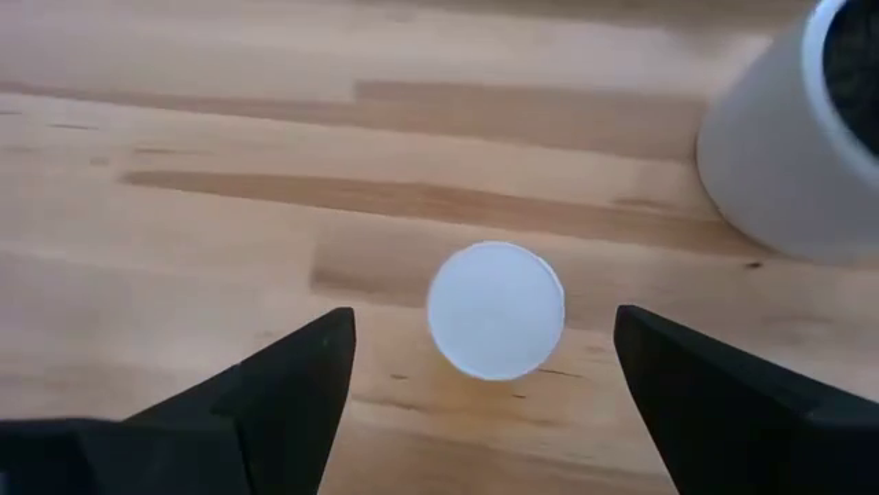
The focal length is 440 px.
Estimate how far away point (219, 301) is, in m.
0.224
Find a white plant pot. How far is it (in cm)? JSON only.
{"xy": [805, 138], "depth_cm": 14.9}
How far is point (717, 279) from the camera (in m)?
0.215
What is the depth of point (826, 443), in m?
0.053
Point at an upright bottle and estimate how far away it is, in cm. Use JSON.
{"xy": [496, 310], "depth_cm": 14.2}
